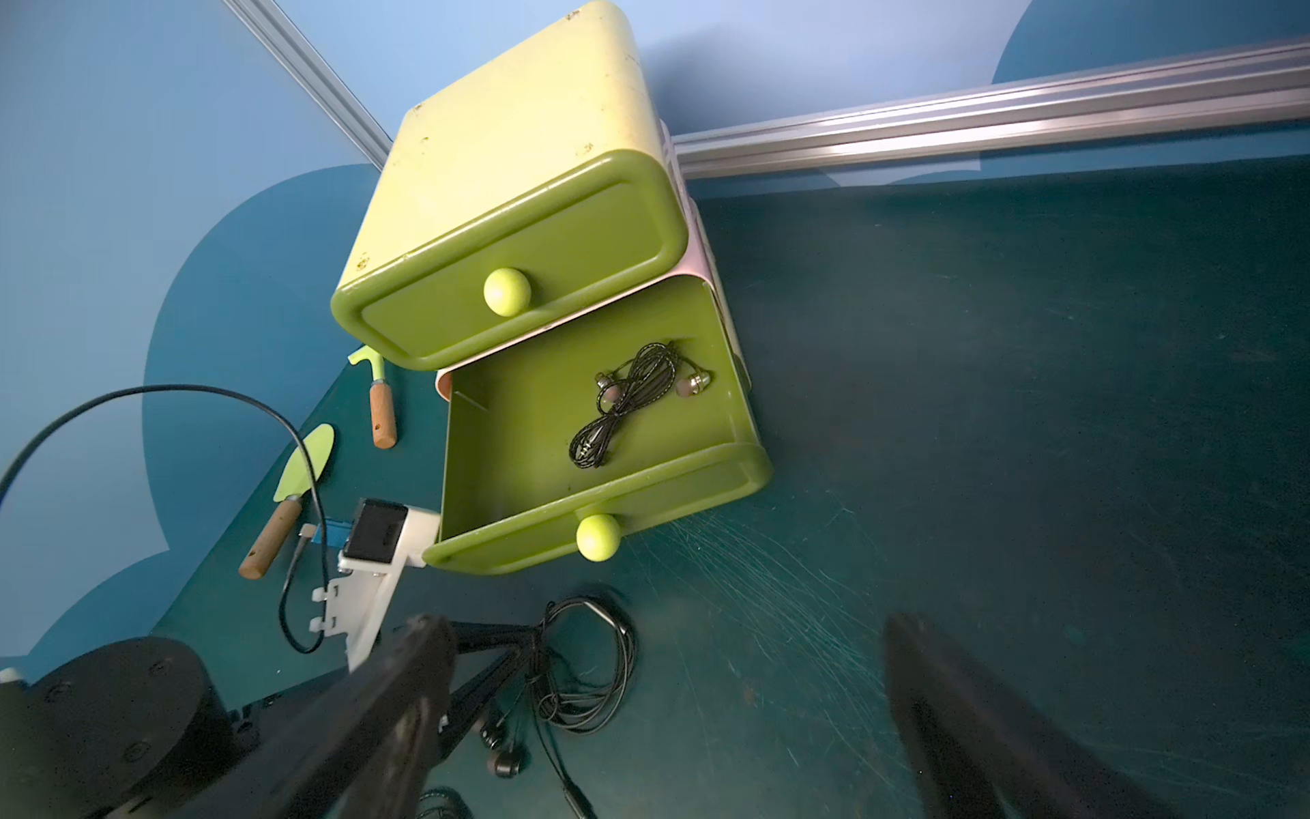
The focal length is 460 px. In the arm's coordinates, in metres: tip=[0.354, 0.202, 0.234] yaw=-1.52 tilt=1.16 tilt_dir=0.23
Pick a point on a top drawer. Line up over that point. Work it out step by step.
Top drawer: pixel (531, 269)
Going straight down, the gripper lands at: (803, 733)
Gap right in the image ~ -0.083 m
Gap up in the image ~ 0.180 m
Image right, in the arm's axes = (cos(yaw), sin(yaw)) = (cos(-1.52), sin(-1.52)) = (0.051, -0.999)
Image up, in the arm's axes = (-sin(yaw), cos(yaw)) = (0.999, 0.051)
Move = gap right * image right + gap up * image up = -0.083 * (0.051, -0.999) + 0.180 * (0.999, 0.051) = (0.176, 0.092) m
New position = tip + move = (0.354, 0.202) + (0.176, 0.092) = (0.530, 0.294) m
Length of the move = sqrt(0.176**2 + 0.092**2) = 0.199 m
Lined up before the move (within 0.02 m)? 0.199 >= 0.02, so no
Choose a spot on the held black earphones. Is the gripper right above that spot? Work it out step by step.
Held black earphones: pixel (624, 664)
Going straight down, the gripper lands at: (803, 733)
Gap right in the image ~ -0.110 m
Gap up in the image ~ 0.037 m
Image right, in the arm's axes = (cos(yaw), sin(yaw)) = (cos(-1.52), sin(-1.52)) = (0.051, -0.999)
Image up, in the arm's axes = (-sin(yaw), cos(yaw)) = (0.999, 0.051)
Move = gap right * image right + gap up * image up = -0.110 * (0.051, -0.999) + 0.037 * (0.999, 0.051) = (0.031, 0.112) m
New position = tip + move = (0.354, 0.202) + (0.031, 0.112) = (0.385, 0.314) m
Length of the move = sqrt(0.031**2 + 0.112**2) = 0.116 m
Lined up (within 0.02 m)? 0.116 >= 0.02, so no
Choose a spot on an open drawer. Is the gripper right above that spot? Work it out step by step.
Open drawer: pixel (638, 485)
Going straight down, the gripper lands at: (803, 733)
Gap right in the image ~ -0.047 m
Gap up in the image ~ 0.088 m
Image right, in the arm's axes = (cos(yaw), sin(yaw)) = (cos(-1.52), sin(-1.52)) = (0.051, -0.999)
Image up, in the arm's axes = (-sin(yaw), cos(yaw)) = (0.999, 0.051)
Move = gap right * image right + gap up * image up = -0.047 * (0.051, -0.999) + 0.088 * (0.999, 0.051) = (0.086, 0.051) m
New position = tip + move = (0.354, 0.202) + (0.086, 0.051) = (0.440, 0.253) m
Length of the move = sqrt(0.086**2 + 0.051**2) = 0.100 m
Lined up (within 0.02 m)? 0.100 >= 0.02, so no
